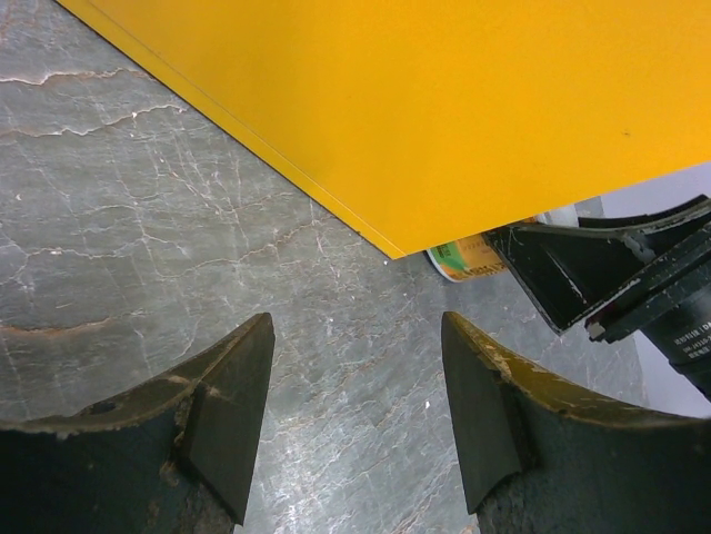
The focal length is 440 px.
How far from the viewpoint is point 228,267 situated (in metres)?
0.203

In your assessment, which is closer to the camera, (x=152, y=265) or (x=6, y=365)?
(x=6, y=365)

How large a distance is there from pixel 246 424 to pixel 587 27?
6.31 inches

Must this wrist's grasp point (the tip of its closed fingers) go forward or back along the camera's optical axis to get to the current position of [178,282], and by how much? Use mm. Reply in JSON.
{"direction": "forward", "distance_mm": 35}

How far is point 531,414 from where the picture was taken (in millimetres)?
73

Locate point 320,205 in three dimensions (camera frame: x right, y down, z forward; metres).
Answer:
(-0.024, -0.036, 0.255)

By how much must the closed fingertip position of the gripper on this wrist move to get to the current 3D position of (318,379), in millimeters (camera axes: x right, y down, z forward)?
(-20, 40, 76)

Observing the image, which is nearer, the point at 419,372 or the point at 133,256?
the point at 133,256

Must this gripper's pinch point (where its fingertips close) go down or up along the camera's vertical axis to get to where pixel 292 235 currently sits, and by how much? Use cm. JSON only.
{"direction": "up", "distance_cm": 3.6}

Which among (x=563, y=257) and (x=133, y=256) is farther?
(x=563, y=257)

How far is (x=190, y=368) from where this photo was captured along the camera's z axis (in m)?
0.095

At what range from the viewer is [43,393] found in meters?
0.143

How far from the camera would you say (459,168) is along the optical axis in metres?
0.206

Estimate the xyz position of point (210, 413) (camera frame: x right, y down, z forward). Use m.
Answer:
(-0.029, 0.029, 0.084)

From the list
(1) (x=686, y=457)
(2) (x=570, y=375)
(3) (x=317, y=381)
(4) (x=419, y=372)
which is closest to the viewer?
(1) (x=686, y=457)

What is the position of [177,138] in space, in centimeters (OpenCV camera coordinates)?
(-8.5, -5.9, 19.9)

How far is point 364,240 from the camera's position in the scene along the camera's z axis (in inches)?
10.88

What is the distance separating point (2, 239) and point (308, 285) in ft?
0.428

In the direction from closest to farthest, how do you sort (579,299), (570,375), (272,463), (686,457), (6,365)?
(686,457) < (6,365) < (272,463) < (579,299) < (570,375)

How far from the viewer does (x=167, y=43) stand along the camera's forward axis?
0.180m

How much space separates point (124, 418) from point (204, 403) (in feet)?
0.057

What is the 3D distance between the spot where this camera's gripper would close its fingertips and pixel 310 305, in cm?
8.8

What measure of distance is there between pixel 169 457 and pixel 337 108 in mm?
161

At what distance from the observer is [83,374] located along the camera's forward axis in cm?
15.2

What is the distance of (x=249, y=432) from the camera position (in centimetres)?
11.4

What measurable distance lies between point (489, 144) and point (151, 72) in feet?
0.508

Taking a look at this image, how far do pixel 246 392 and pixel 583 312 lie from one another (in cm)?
20.4
